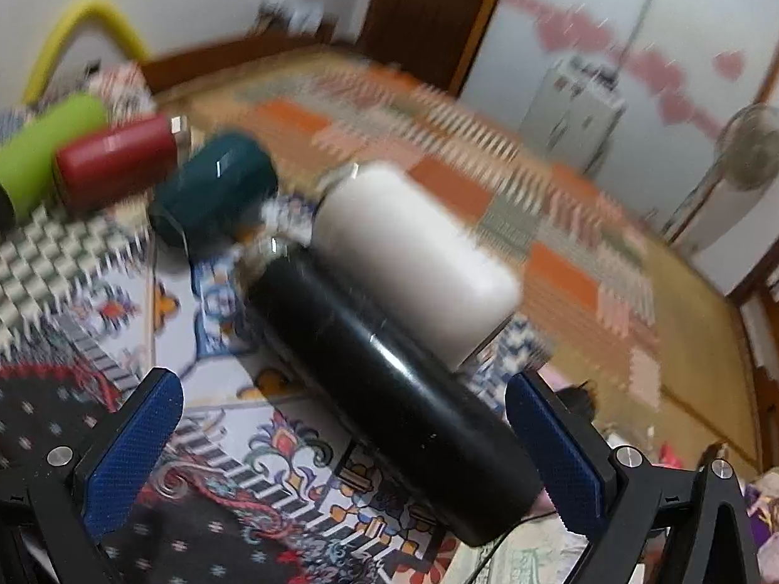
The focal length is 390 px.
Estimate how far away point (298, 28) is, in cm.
166.6
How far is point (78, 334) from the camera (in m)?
0.201
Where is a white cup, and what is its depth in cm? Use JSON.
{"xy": [415, 253], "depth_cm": 21.7}
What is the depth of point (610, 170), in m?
1.653
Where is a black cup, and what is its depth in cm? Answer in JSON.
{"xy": [384, 385], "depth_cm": 17.4}
